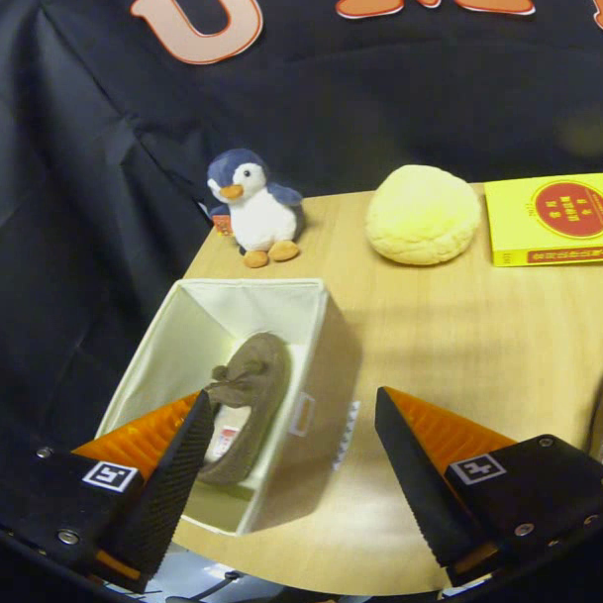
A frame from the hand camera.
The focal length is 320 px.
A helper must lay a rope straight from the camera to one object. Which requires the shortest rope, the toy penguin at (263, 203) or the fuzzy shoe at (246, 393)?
the fuzzy shoe
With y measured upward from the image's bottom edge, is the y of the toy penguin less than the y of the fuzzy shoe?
no
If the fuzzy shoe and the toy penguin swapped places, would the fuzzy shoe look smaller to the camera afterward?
yes
